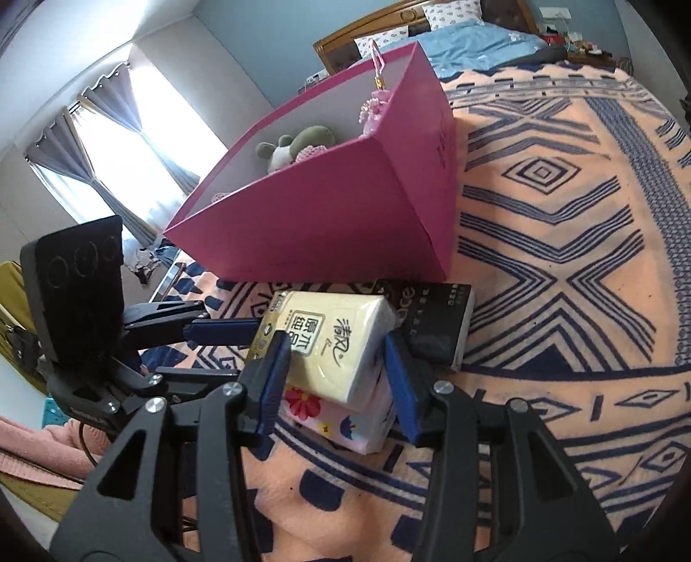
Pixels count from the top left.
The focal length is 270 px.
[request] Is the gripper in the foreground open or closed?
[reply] The gripper is partly open, with its jaws apart on either side of a pack.
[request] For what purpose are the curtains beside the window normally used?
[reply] Blocking light and providing privacy
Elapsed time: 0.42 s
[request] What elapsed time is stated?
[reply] 0.42 s
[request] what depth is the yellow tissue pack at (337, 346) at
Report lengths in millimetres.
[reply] 115
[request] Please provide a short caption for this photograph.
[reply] A robotic gripper reaches towards small packs beside a pink box on a patterned blanket.
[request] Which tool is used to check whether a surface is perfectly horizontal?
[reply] A spirit level
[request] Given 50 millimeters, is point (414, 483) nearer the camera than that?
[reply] no
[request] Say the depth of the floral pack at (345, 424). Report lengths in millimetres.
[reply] 116
